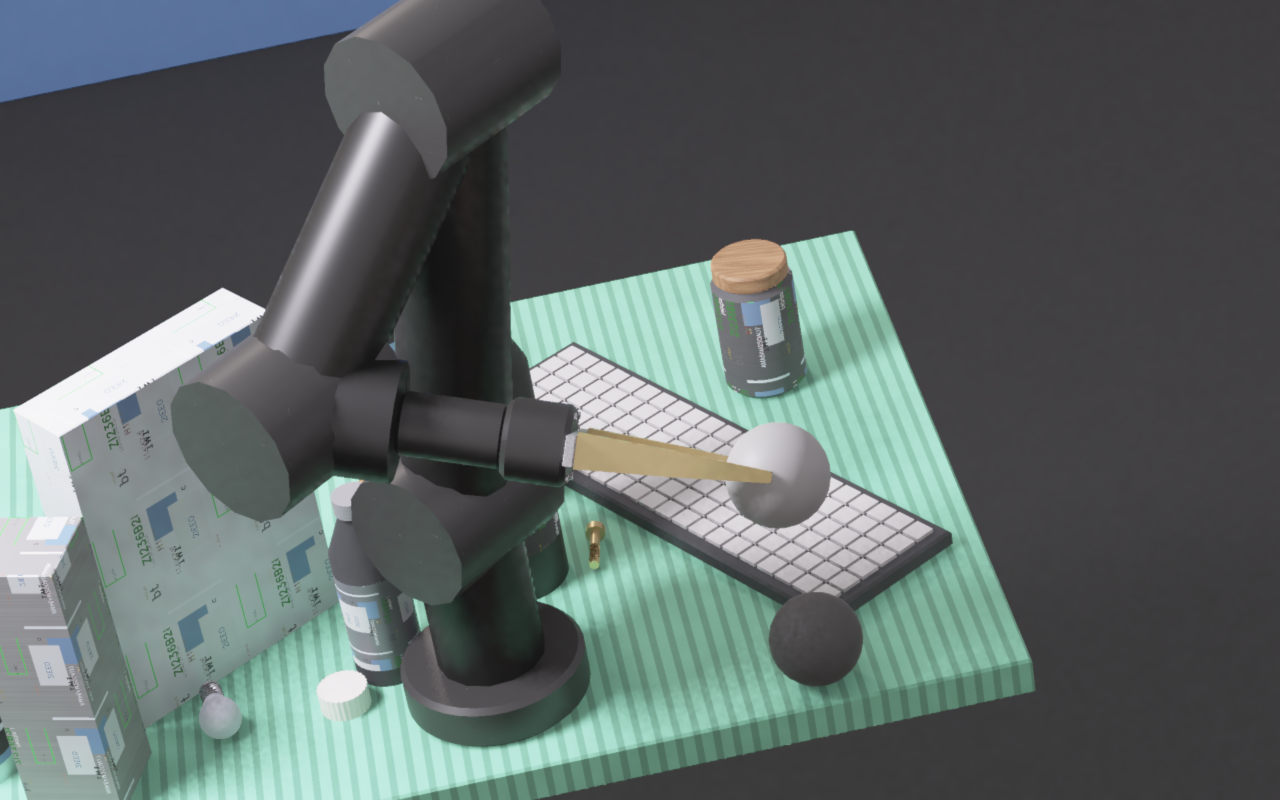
Q: Does pixel (637,483) sit beyond the 7 feet mark from the camera? Answer yes or no.
A: Yes.
Q: Does the ball at pixel (815,639) sit beyond the 20 feet mark from the camera? Answer yes or no.
A: No.
Q: Does the jar at pixel (757,319) sit beyond the 3.9 feet mark from the camera? Answer yes or no.
A: Yes.
Q: Does the bottle at pixel (368,601) sit beyond the 20 feet mark from the camera? Answer yes or no.
A: No.
Q: Does the cap at pixel (344,695) sit beyond the 13 feet mark from the camera? Answer yes or no.
A: No.
